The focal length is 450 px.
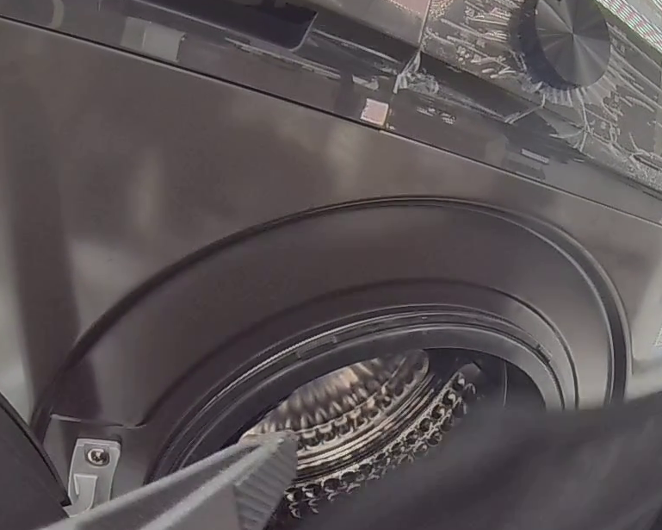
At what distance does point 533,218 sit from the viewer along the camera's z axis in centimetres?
23.5

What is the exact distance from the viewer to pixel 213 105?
0.175 metres

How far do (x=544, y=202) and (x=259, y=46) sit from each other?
171mm

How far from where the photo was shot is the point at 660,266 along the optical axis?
0.949 ft

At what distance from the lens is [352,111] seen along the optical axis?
0.188m

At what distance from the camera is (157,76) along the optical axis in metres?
0.166

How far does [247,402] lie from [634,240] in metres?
0.271

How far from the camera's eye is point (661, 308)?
30.9 centimetres

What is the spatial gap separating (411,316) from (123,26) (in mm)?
190

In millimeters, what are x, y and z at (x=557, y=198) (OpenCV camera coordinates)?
(129, -37, 233)

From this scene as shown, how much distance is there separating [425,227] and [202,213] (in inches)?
4.20

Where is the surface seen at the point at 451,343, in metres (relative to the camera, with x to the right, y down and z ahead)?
(0.068, 0.047, 0.255)

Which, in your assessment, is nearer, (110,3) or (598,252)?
(110,3)

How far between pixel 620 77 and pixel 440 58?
0.133 meters

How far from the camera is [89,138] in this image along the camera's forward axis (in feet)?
0.555

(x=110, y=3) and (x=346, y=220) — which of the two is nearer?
(x=110, y=3)

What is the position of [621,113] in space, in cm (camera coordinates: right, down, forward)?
(17.1, -9.2, 22.0)

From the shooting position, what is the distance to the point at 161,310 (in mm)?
207

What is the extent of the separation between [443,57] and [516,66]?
1.70 inches

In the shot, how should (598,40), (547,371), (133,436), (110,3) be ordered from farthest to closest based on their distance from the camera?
(547,371) → (133,436) → (598,40) → (110,3)

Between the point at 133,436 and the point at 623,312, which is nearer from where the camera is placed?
the point at 133,436

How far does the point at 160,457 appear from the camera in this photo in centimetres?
23.5

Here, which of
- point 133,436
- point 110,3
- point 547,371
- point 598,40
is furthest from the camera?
point 547,371
